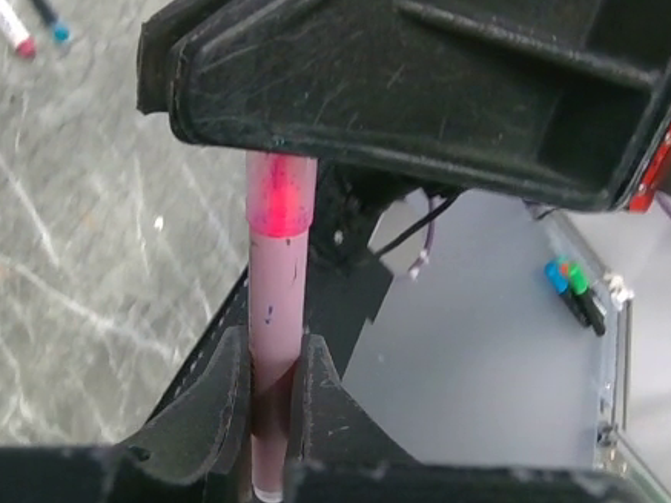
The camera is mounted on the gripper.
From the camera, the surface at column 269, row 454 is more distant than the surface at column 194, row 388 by 2.6 cm.
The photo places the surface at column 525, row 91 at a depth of 10.2 cm.
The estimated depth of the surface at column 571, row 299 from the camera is 80.9 cm.
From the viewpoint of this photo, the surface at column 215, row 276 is 44.4 cm away.
